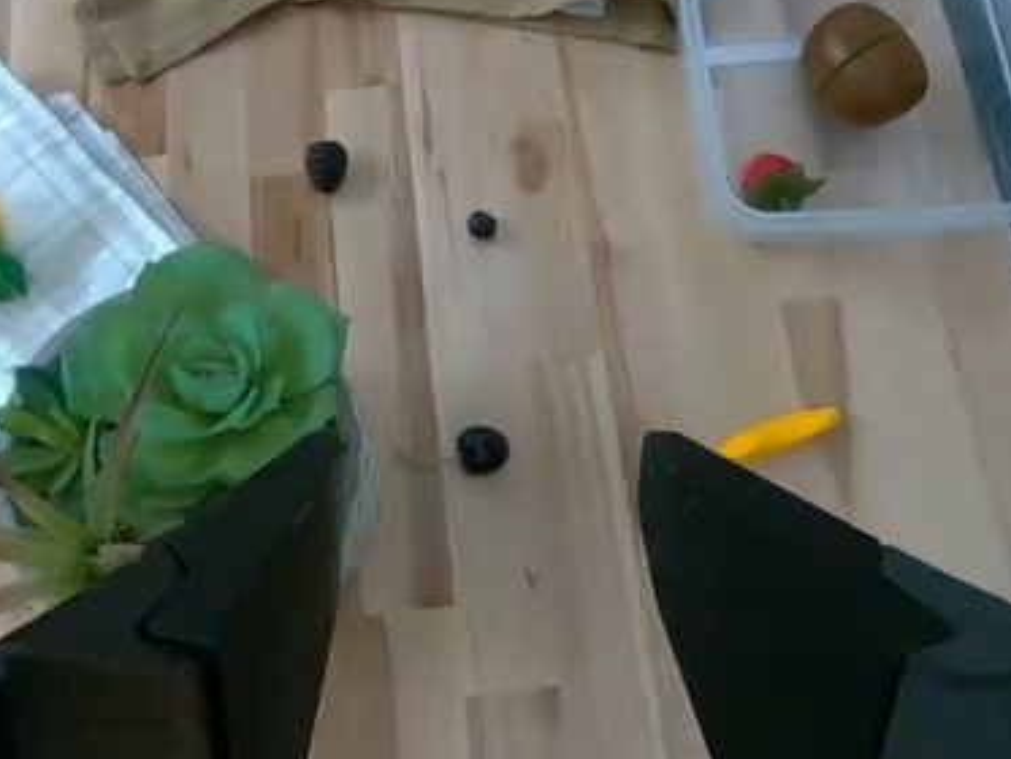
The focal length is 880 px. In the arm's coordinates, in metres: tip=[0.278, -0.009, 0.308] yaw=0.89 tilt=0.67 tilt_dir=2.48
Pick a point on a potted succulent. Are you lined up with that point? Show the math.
Potted succulent: pixel (185, 383)
Going straight down, the gripper lands at: (466, 579)
Gap right in the image ≈ -0.094 m
Gap up in the image ≈ 0.057 m
Image right, in the arm's axes = (cos(yaw), sin(yaw)) = (cos(0.89), sin(0.89)) = (0.629, 0.777)
Image up, in the arm's axes = (-sin(yaw), cos(yaw)) = (-0.777, 0.629)
Move = gap right × image right + gap up × image up = -0.094 × (0.629, 0.777) + 0.057 × (-0.777, 0.629) = (-0.103, -0.037) m
Target = tip + move = (0.278, -0.009) + (-0.103, -0.037) = (0.175, -0.046) m
Distance to move = √((-0.103)² + (-0.037)²) = 0.109 m
Lined up (within 0.02 m)? 0.109 ≥ 0.02, so no
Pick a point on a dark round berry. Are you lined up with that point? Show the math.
Dark round berry: pixel (481, 443)
Going straight down, the gripper lands at: (466, 579)
Gap right in the image ≈ 0.007 m
Gap up in the image ≈ 0.063 m
Image right, in the arm's axes = (cos(yaw), sin(yaw)) = (cos(0.89), sin(0.89)) = (0.629, 0.777)
Image up, in the arm's axes = (-sin(yaw), cos(yaw)) = (-0.777, 0.629)
Move = gap right × image right + gap up × image up = 0.007 × (0.629, 0.777) + 0.063 × (-0.777, 0.629) = (-0.045, 0.045) m
Target = tip + move = (0.278, -0.009) + (-0.045, 0.045) = (0.233, 0.036) m
Distance to move = √((-0.045)² + 0.045²) = 0.064 m
Lined up (within 0.02 m)? 0.064 ≥ 0.02, so no
